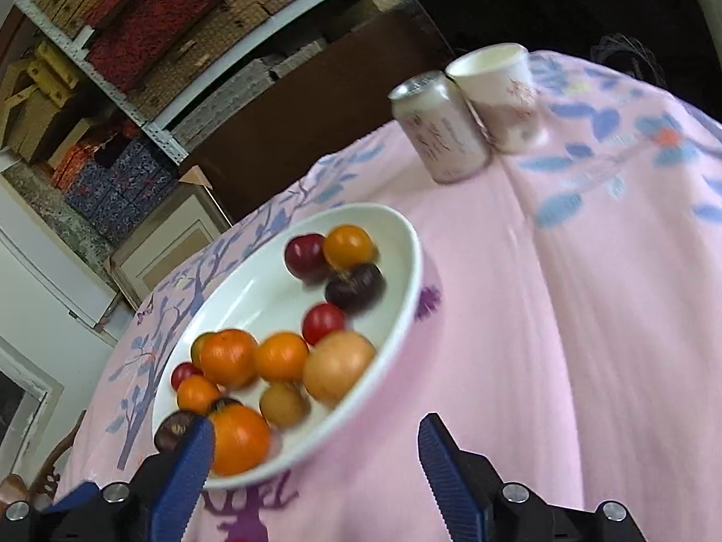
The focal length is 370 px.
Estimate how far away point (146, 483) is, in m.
0.079
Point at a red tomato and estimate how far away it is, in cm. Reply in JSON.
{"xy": [323, 318], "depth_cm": 23.4}
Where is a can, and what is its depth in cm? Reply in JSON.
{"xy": [430, 108], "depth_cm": 24.7}
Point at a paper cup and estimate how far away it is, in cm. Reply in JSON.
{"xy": [493, 76], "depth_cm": 20.6}
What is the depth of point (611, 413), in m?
0.113
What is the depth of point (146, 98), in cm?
93.9
